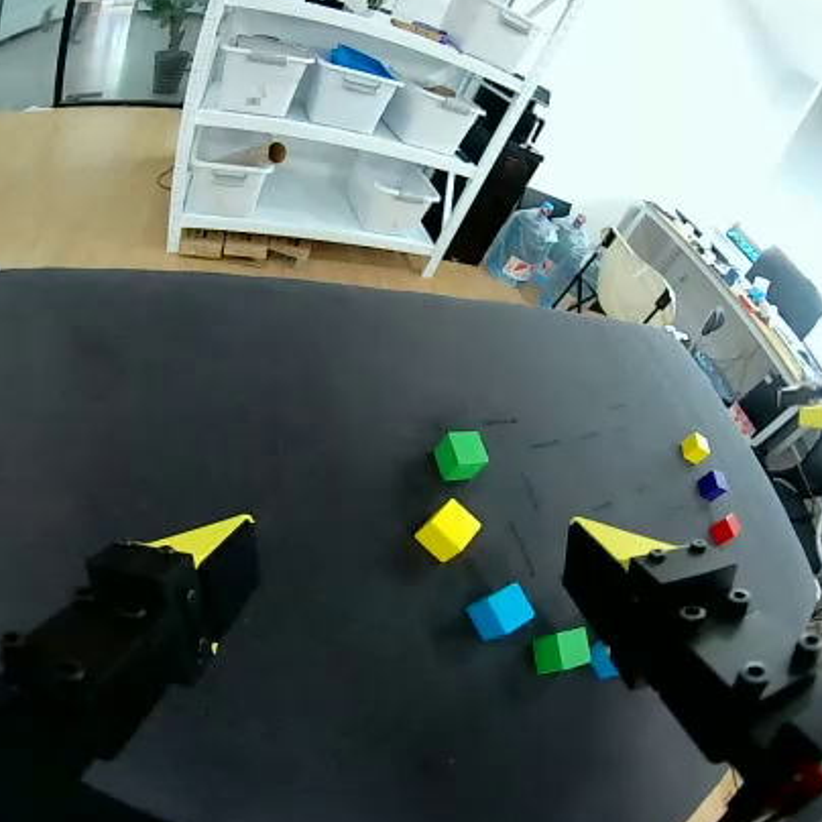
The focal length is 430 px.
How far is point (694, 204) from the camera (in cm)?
266.4
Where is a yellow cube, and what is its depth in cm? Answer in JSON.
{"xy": [452, 525], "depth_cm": 28.3}
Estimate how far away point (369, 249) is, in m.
1.89
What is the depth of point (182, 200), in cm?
126.6
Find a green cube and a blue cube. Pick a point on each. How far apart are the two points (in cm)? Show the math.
Green cube: at (460, 454), depth ≈ 33.0 cm
Blue cube: at (505, 611), depth ≈ 25.1 cm
Offset in the image plane ≈ 10.0 cm
Depth offset = 33.0 - 25.1 = 7.9 cm
Total distance = sqrt(offset in the image plane^2 + depth offset^2) = sqrt(10.0^2 + 7.9^2) = 12.7 cm
